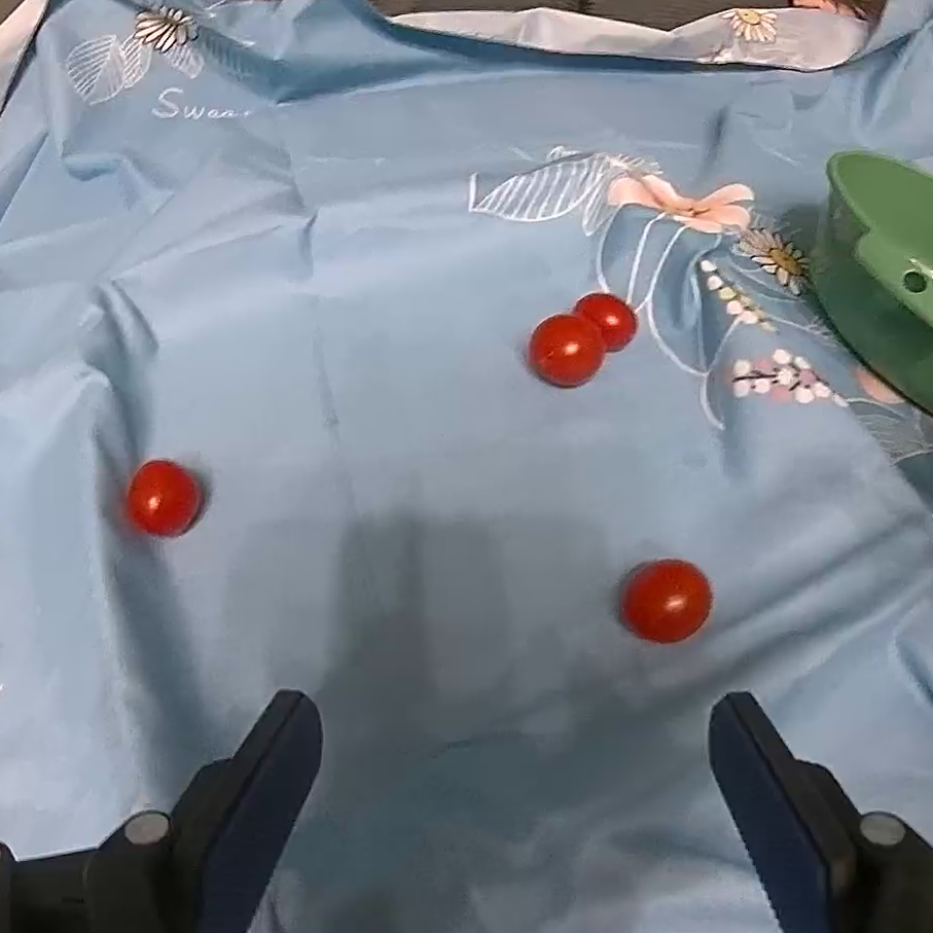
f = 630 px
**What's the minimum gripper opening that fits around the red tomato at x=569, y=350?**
31 mm

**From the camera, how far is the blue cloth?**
258 mm

